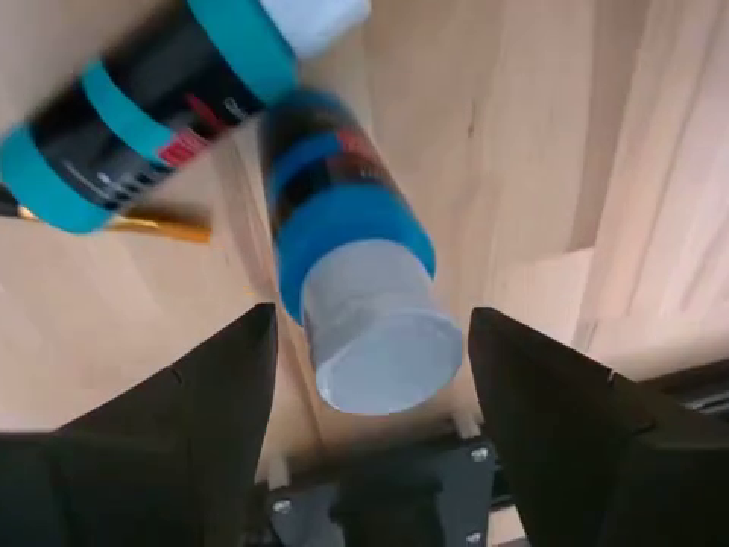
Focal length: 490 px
To make the white-capped blue bottle at x=204, y=67 as far from the camera as the white cap at x=386, y=341, which way would the white-capped blue bottle at x=204, y=67 need to move, toward the camera or away from the camera?
[1] toward the camera
[2] away from the camera
1
To bring the white-capped blue bottle at x=204, y=67 into the middle of the view after focusing on the white cap at x=386, y=341, should I tell the operator to pan left or right?
[1] left
[2] right
1
If the camera were pointing due south, would the white-capped blue bottle at x=204, y=67 be east or west of the white cap at x=386, y=341?
[1] west
[2] east
2
Trimming the image from the top edge downward, which of the white-capped blue bottle at x=204, y=67 or the white cap at x=386, y=341 stays visible longer?
[1] the white-capped blue bottle
[2] the white cap
2
A helper must lay a rope straight from the camera to one object. Which requires the shortest rope, the white-capped blue bottle at x=204, y=67 or the white cap at x=386, y=341?
[1] the white cap
[2] the white-capped blue bottle
1
